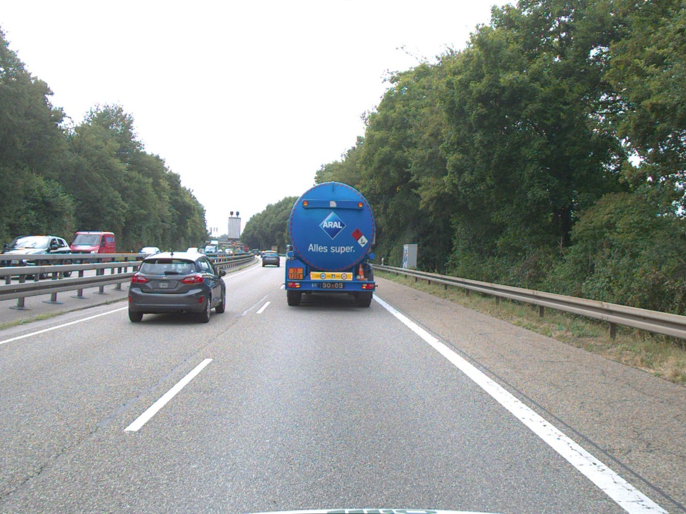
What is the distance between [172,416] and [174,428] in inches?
18.2

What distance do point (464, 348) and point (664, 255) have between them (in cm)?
833

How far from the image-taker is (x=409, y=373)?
9.08m

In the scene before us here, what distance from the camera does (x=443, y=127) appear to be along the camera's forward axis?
112 ft

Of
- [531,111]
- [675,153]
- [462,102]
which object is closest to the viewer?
[675,153]

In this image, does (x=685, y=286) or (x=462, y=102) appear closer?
(x=685, y=286)

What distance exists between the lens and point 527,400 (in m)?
7.37

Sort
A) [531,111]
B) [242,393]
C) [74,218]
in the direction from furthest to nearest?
[74,218] > [531,111] > [242,393]

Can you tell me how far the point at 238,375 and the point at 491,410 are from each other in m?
3.32

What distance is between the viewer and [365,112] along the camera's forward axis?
205 feet

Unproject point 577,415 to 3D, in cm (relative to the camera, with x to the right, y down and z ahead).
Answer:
(227, 147, 672)

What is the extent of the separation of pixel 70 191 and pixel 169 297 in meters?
67.6

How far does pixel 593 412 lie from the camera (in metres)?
6.87

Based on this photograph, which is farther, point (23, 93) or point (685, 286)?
point (23, 93)

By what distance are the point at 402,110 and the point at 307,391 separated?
40.6 meters

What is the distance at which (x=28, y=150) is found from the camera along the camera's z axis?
58838 mm

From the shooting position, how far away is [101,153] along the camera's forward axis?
75350 mm

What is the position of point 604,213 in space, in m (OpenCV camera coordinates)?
(7.73, -1.21, 20.44)

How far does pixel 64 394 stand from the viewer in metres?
7.37

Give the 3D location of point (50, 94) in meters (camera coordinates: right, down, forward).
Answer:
(-24.84, -13.14, 58.81)

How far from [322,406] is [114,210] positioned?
250 feet

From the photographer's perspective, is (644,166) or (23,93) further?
(23,93)

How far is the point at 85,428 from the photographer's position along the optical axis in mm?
6042
